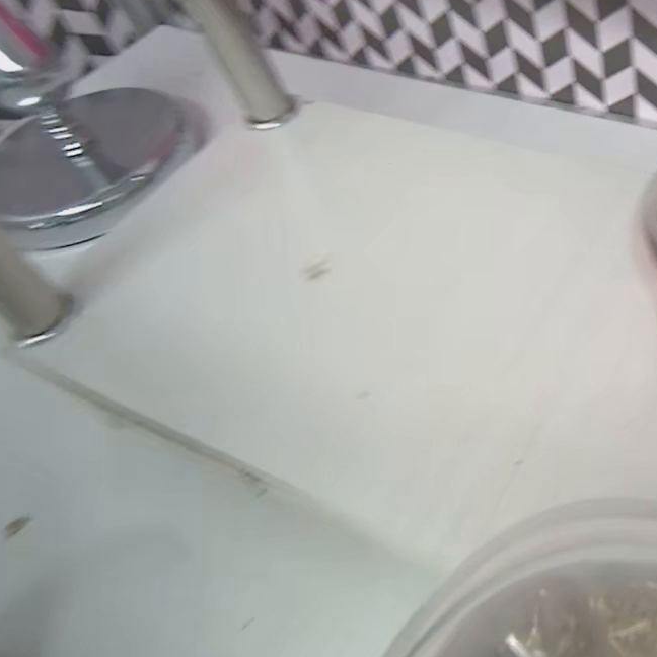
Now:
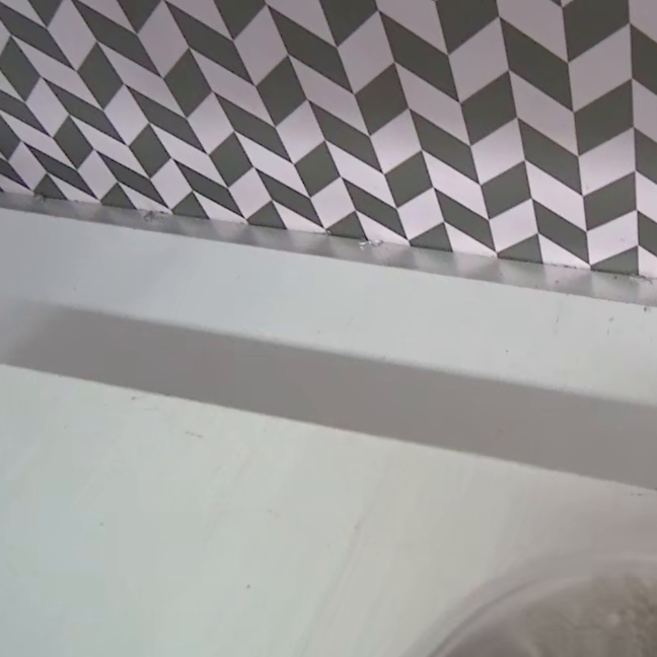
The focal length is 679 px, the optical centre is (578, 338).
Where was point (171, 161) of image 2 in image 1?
[454, 38]
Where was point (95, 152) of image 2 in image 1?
[403, 29]
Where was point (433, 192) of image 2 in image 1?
[633, 68]
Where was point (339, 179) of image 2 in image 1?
[568, 55]
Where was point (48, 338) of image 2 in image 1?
hidden
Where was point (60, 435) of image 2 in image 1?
[436, 154]
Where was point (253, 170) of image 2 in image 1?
[510, 47]
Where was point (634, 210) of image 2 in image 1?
out of view
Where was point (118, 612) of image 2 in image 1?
[480, 226]
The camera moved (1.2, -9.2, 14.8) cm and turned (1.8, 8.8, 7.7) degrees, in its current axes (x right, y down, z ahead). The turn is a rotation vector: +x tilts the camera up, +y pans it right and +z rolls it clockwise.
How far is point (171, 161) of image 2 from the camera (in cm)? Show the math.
Same point in image 1: (454, 38)
Lens distortion: small, but non-square pixels can throw off triangulation
Depth by eye ≈ 35.0 cm
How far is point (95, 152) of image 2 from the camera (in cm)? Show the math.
Same point in image 1: (403, 29)
Lens distortion: small, but non-square pixels can throw off triangulation
Depth by eye ≈ 35.9 cm
